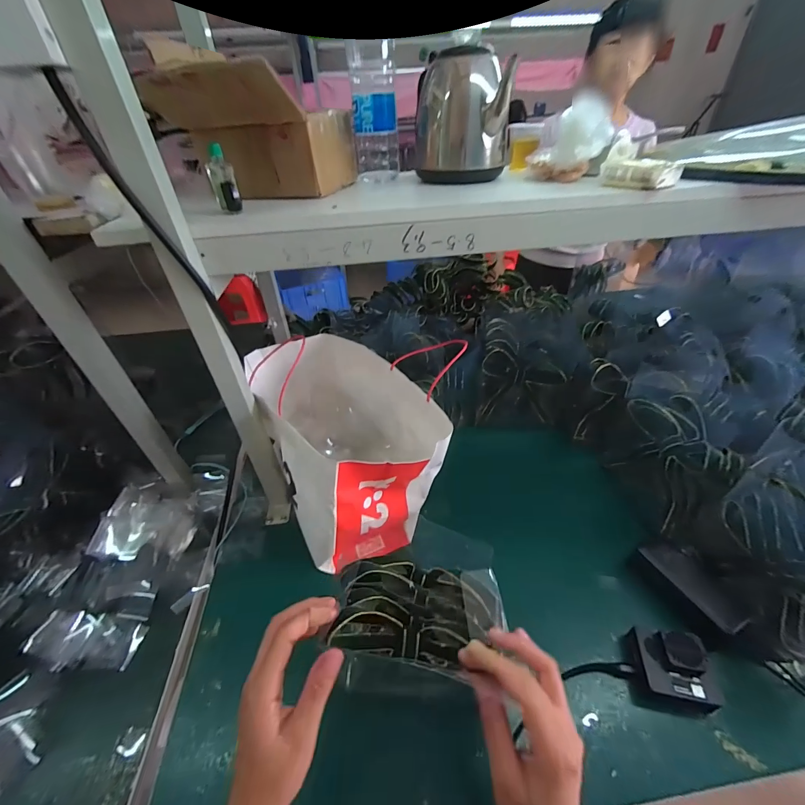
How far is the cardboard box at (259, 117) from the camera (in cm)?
45.4
